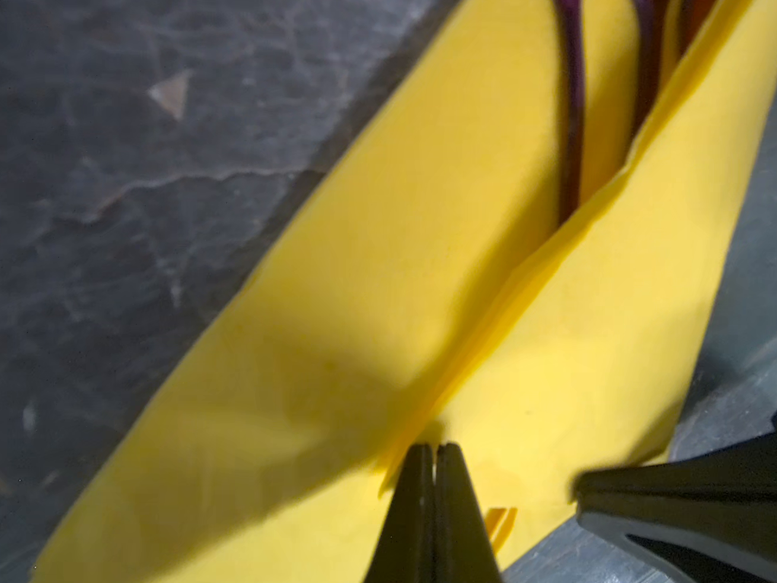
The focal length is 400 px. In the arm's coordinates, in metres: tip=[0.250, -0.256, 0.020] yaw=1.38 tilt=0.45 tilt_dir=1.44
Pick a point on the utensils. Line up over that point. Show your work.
Utensils: pixel (574, 83)
Where the gripper would land: (418, 450)
Gap right in the image ~ 0.034 m
Gap up in the image ~ 0.079 m
Image right, in the arm's axes = (cos(yaw), sin(yaw)) = (cos(1.38), sin(1.38)) = (0.190, 0.982)
Image up, in the arm's axes = (-sin(yaw), cos(yaw)) = (-0.982, 0.190)
Move = gap right * image right + gap up * image up = 0.034 * (0.190, 0.982) + 0.079 * (-0.982, 0.190) = (-0.071, 0.048) m
New position = tip + move = (0.250, -0.256) + (-0.071, 0.048) = (0.179, -0.208) m
Length of the move = sqrt((-0.071)**2 + 0.048**2) = 0.086 m
Lined up to begin with (within 0.02 m)? 0.086 >= 0.02, so no
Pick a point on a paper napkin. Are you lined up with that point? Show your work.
Paper napkin: pixel (348, 299)
Where the gripper would land: (418, 450)
Gap right in the image ~ -0.013 m
Gap up in the image ~ 0.043 m
Image right, in the arm's axes = (cos(yaw), sin(yaw)) = (cos(1.38), sin(1.38)) = (0.190, 0.982)
Image up, in the arm's axes = (-sin(yaw), cos(yaw)) = (-0.982, 0.190)
Move = gap right * image right + gap up * image up = -0.013 * (0.190, 0.982) + 0.043 * (-0.982, 0.190) = (-0.045, -0.005) m
New position = tip + move = (0.250, -0.256) + (-0.045, -0.005) = (0.205, -0.261) m
Length of the move = sqrt((-0.045)**2 + (-0.005)**2) = 0.045 m
Lined up (within 0.02 m)? 0.045 >= 0.02, so no
